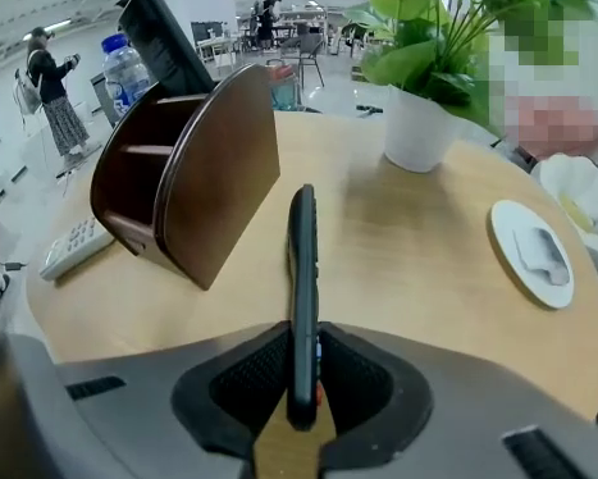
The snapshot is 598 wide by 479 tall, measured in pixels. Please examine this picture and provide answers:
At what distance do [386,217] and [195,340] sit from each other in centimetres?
19.7

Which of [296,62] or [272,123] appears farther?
[296,62]

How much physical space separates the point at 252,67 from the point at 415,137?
7.33 inches

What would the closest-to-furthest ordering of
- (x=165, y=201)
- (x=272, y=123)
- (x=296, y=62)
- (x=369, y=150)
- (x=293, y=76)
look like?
(x=165, y=201) → (x=272, y=123) → (x=369, y=150) → (x=293, y=76) → (x=296, y=62)

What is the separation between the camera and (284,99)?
3.747ft

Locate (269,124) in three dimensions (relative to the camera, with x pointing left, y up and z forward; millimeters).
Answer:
(28, 107, 162)

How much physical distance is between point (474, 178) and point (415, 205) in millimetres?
147

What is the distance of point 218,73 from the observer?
2.789 metres

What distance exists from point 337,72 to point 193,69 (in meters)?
3.967

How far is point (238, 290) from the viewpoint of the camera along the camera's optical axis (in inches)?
5.73

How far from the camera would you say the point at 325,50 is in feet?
9.164

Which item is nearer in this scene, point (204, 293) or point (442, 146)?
point (204, 293)

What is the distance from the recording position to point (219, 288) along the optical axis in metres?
0.146

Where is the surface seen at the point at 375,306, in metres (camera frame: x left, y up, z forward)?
(-0.057, -0.050, 0.135)

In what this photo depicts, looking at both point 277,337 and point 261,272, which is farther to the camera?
point 261,272

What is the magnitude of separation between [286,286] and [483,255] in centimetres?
19.7

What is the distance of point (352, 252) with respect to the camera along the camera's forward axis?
162mm

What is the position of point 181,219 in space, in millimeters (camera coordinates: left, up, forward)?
(67, 11, 100)

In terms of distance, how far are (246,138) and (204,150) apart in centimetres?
4.8

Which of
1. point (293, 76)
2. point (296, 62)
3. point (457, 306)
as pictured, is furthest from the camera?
point (296, 62)

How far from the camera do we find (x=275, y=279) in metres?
0.150

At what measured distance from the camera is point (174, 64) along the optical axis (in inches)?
3.96

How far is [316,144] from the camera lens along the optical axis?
0.269m
